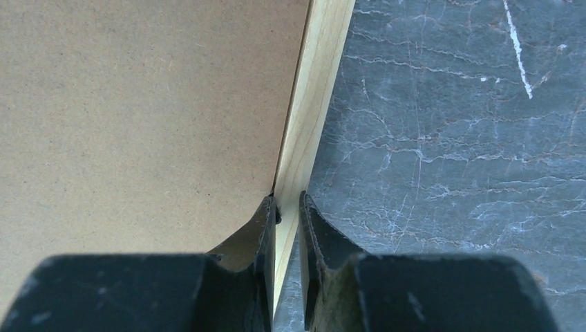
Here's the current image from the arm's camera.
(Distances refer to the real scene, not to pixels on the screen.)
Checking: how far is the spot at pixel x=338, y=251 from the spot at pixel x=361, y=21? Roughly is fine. about 4 inches
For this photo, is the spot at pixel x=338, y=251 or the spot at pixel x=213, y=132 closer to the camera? the spot at pixel x=338, y=251
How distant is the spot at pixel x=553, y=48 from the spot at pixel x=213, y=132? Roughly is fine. about 6 inches
